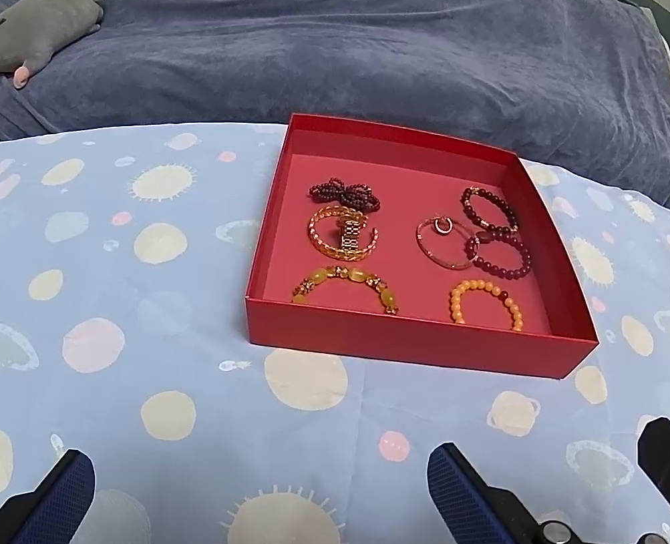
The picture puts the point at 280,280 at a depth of three hundred three millimetres.
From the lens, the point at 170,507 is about one hundred eighty-four millimetres away.
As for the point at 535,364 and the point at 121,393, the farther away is the point at 535,364.
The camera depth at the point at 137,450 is two hundred three millimetres.
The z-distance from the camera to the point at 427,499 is two hundred eight millimetres.
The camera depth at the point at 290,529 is one hundred eighty-eight millimetres.
